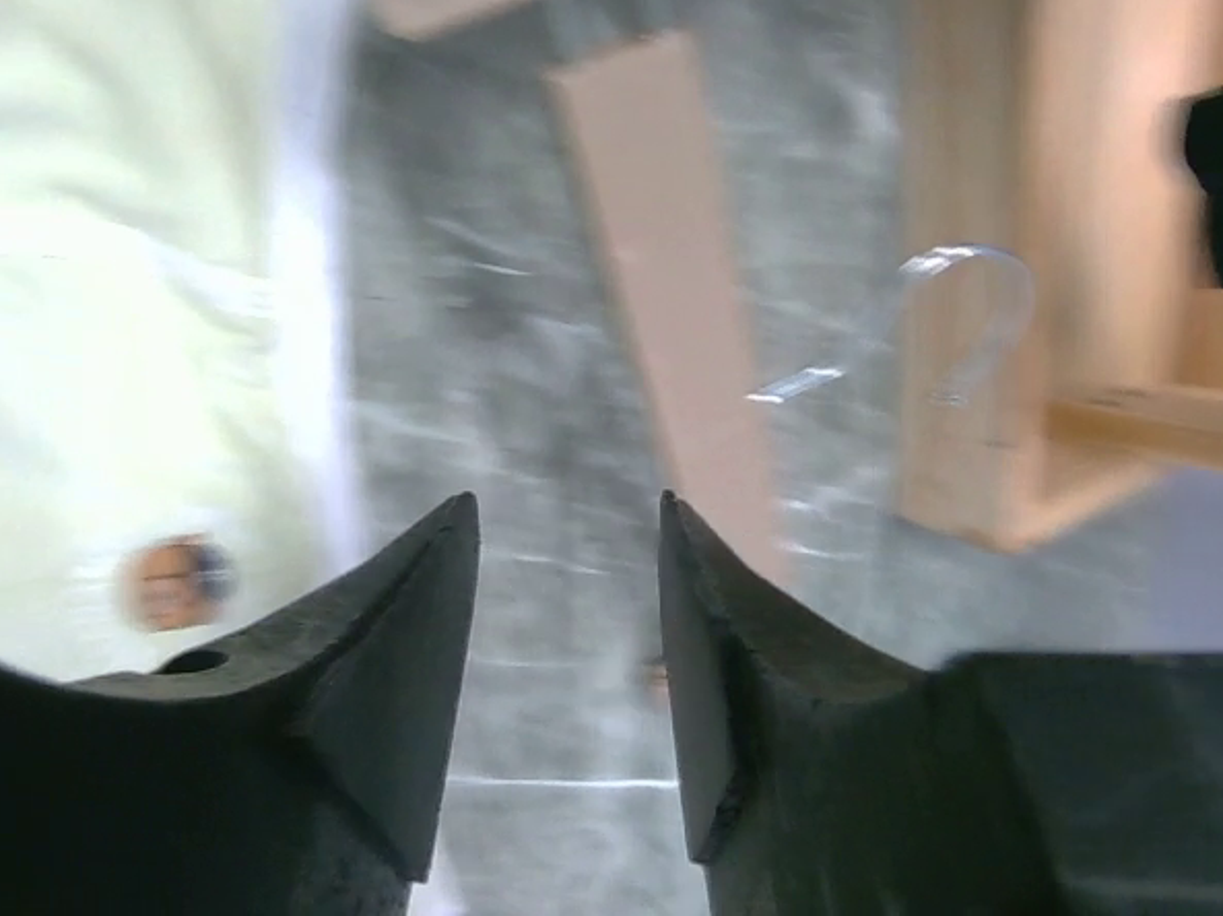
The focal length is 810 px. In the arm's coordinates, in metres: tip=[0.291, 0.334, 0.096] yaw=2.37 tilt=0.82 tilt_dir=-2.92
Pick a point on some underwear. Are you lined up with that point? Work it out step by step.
Underwear: at (106, 298)
Where the gripper would land if it went straight down: (417, 426)
Gap right in the picture ~ -0.069 m
Gap up in the picture ~ 0.038 m
Picture right, in the arm's axes = (cos(yaw), sin(yaw)) = (cos(2.37), sin(2.37)) = (-0.717, 0.697)
Picture up, in the arm's axes = (-sin(yaw), cos(yaw)) = (-0.697, -0.717)
Move = gap right * picture right + gap up * picture up = -0.069 * (-0.717, 0.697) + 0.038 * (-0.697, -0.717) = (0.023, -0.075) m
Target = tip + move = (0.291, 0.334) + (0.023, -0.075) = (0.314, 0.259) m
Distance to move = sqrt(0.023**2 + (-0.075)**2) = 0.078 m
Lined up (within 0.02 m)? 0.078 >= 0.02, so no
